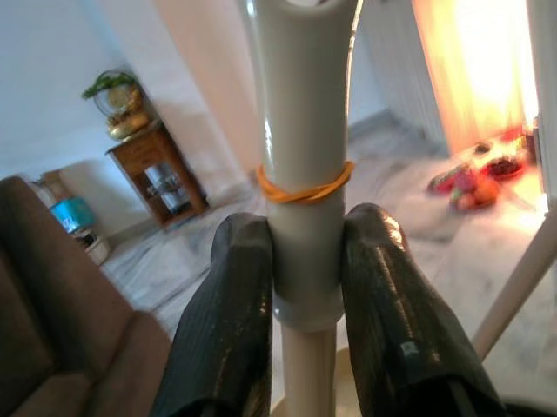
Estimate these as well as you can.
Input: Could you tell me how far apart point (63, 237) and point (317, 172) really are? Measure in cm. Number only.
Output: 83.5
Input: Out of point (63, 237) and point (317, 172), which is closer in?
Output: point (317, 172)
Input: closer to camera: point (6, 191) or point (462, 182)?
Output: point (6, 191)
Input: Report the depth value at point (23, 323). Measure in cm. Number only.
Output: 68.1
